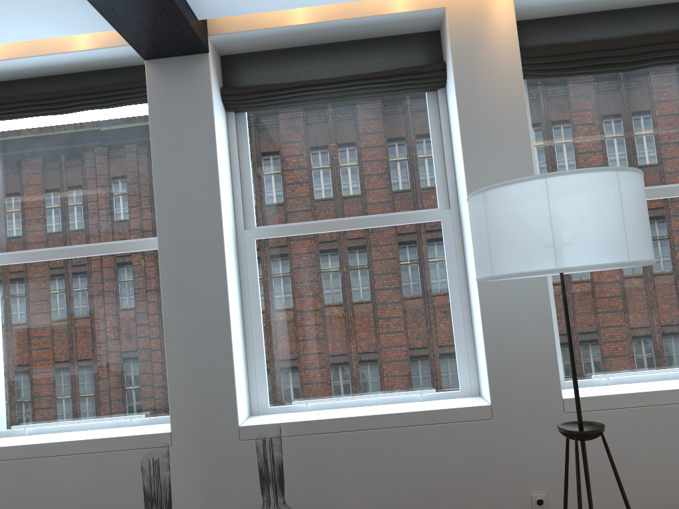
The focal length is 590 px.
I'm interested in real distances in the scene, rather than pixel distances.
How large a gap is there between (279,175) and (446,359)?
159cm

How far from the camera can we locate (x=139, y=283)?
3802 mm

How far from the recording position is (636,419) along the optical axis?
3.24 metres

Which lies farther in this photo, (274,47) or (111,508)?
(274,47)

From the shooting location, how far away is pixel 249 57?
12.5 ft

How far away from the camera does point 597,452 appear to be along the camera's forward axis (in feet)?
10.6

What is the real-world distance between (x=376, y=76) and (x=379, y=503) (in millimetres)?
2528

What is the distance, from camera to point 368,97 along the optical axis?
3.80 metres

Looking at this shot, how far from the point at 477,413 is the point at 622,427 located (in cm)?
80

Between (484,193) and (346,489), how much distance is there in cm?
192

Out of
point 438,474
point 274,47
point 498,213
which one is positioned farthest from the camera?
point 274,47

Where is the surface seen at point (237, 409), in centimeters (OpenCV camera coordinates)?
(-58, 89, 338)

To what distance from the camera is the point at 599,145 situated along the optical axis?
374 cm

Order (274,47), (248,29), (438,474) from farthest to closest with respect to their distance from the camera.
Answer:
(274,47) → (248,29) → (438,474)

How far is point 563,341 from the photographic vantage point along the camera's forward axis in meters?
3.62

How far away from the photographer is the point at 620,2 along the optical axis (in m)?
3.63

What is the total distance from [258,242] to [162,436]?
1.29m

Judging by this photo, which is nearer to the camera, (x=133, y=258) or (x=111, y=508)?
(x=111, y=508)

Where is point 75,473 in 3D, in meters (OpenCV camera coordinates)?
(-1.53, 1.27, 3.40)

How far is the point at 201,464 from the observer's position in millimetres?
3361

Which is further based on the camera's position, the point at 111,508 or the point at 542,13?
the point at 542,13

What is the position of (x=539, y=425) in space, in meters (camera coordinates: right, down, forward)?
(1.11, 0.95, 3.27)

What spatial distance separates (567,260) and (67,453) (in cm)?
295
